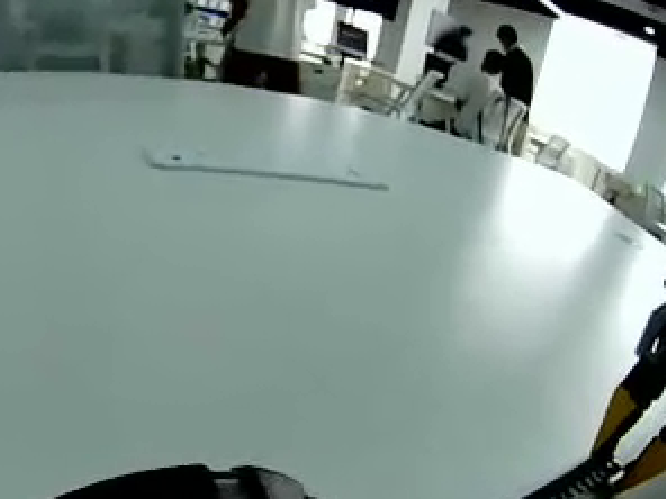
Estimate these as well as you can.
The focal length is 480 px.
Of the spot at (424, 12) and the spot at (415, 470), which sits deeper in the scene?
the spot at (424, 12)

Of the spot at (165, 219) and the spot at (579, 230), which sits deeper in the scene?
the spot at (579, 230)

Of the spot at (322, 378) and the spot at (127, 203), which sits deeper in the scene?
the spot at (127, 203)

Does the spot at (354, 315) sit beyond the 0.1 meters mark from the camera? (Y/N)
Y

